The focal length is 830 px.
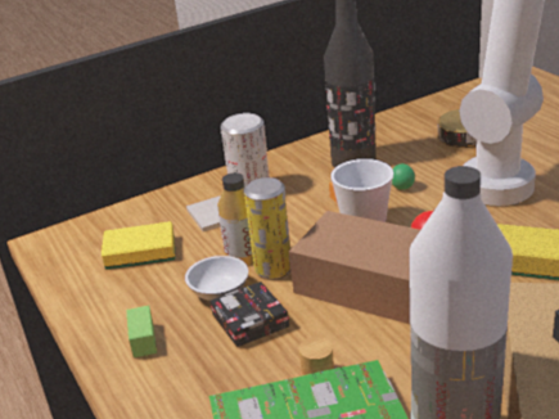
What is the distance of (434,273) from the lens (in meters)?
0.721

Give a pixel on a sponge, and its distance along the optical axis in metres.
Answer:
[138,246], 1.188 metres

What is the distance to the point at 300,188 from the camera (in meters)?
1.343

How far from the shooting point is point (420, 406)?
2.679 ft

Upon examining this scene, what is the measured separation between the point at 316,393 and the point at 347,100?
550mm

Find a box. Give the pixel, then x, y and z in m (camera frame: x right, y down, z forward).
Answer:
(249, 314), at (-0.037, 0.131, 1.031)

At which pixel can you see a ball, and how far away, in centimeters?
[402,176], 128.3 centimeters

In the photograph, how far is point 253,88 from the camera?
1.560 m

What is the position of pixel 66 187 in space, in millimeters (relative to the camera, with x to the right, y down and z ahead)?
(-378, -40, 1451)

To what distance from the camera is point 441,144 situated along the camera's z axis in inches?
56.06

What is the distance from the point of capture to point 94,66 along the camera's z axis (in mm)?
1386

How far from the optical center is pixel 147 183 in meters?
1.530

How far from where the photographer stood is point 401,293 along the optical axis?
39.74 inches

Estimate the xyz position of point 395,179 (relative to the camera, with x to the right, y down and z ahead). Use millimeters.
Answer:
(176, -46, 1288)
